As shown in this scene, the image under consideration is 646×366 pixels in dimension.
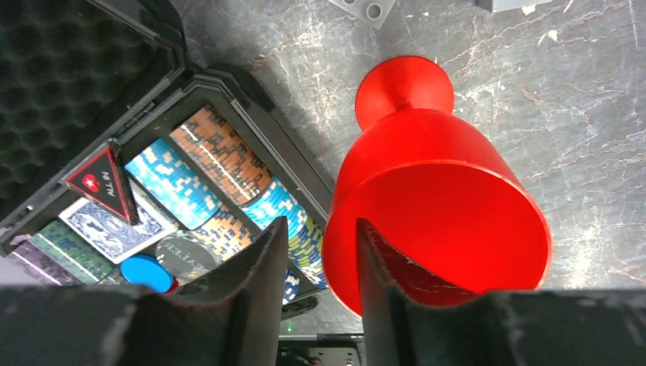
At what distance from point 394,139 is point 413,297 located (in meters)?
0.059

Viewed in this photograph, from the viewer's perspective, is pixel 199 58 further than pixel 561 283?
No

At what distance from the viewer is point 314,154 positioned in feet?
0.945

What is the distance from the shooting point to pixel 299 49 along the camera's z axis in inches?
9.50

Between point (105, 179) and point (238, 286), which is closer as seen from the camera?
point (238, 286)

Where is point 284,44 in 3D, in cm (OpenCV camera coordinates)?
(-3.2, -10.2, 24.0)

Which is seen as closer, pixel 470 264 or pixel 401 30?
pixel 470 264

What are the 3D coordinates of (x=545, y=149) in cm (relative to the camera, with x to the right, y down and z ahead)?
(17.3, -2.8, 26.0)

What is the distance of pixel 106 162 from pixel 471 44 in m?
0.275

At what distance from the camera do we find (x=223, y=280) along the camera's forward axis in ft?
0.260

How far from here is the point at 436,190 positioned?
163mm

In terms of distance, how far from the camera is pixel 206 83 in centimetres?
20.9

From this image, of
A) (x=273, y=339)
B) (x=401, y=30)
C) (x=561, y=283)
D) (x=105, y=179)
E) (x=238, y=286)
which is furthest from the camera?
(x=561, y=283)

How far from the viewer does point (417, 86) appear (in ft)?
0.788

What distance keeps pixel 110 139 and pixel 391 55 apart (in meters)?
0.211

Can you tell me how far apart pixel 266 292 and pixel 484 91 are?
0.224 m

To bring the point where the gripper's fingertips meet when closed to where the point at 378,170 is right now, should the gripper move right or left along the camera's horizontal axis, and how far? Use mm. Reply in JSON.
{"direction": "right", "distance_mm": 18}

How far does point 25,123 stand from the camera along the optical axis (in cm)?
22.6

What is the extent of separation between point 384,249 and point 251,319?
48 millimetres

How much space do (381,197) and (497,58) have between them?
147 millimetres

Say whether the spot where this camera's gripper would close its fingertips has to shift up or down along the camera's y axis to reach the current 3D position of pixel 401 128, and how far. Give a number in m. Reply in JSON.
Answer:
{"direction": "up", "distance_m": 0.038}

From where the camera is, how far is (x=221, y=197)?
0.846 feet

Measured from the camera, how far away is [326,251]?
12.4 cm

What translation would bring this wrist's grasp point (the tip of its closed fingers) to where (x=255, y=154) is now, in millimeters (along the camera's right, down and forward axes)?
(-50, -40, 86)

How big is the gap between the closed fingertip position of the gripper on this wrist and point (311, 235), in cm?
11.3

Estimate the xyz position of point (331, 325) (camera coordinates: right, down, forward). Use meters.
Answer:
(0.005, 0.182, 0.424)

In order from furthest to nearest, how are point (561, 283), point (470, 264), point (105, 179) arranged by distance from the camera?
point (561, 283)
point (105, 179)
point (470, 264)
